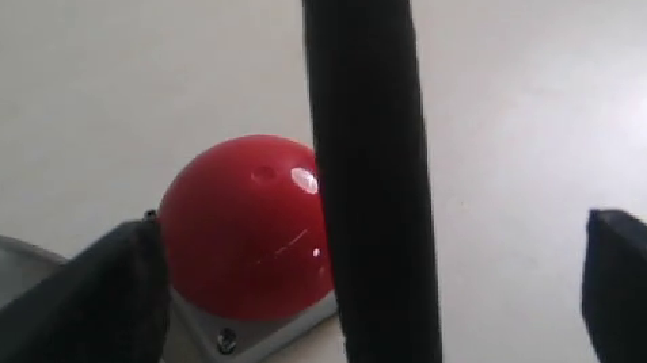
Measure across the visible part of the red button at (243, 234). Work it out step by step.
Actual size ≈ 7.7 cm
Edges: (230, 140), (255, 318)
Size in the image = √((255 - 230)² + (318 - 140)²) = 180 px
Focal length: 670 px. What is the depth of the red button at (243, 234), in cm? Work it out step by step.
Distance from the camera = focal length · actual size / size in the image = 670 · 7.7 / 180 = 28.7 cm
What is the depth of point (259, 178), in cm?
28.3
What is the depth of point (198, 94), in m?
0.423
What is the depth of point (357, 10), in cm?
8.0
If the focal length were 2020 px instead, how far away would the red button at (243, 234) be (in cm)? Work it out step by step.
Distance from the camera = focal length · actual size / size in the image = 2020 · 7.7 / 180 = 86.4 cm
